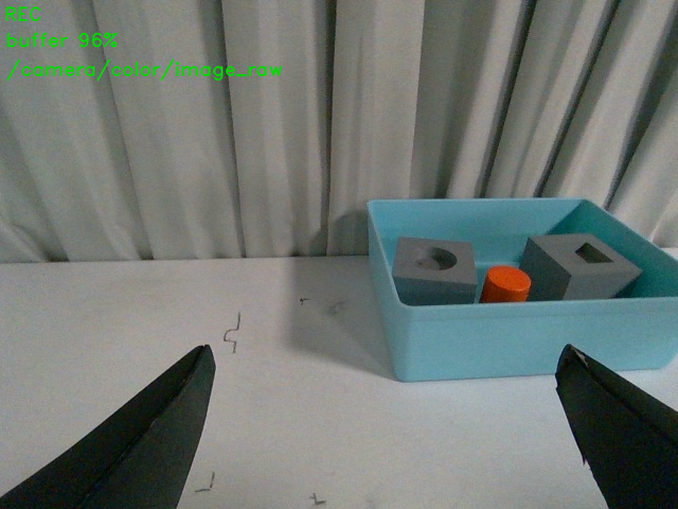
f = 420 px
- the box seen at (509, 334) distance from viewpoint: 38.9 cm
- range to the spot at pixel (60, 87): 47.5 cm
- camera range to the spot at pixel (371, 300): 54.6 cm
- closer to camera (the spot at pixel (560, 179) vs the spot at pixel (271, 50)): the spot at pixel (271, 50)
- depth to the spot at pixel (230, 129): 52.8 cm
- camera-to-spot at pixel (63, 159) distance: 52.3 cm
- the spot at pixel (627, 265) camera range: 47.0 cm
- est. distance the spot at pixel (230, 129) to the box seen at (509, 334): 39.8 cm
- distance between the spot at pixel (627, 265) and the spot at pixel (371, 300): 29.6 cm
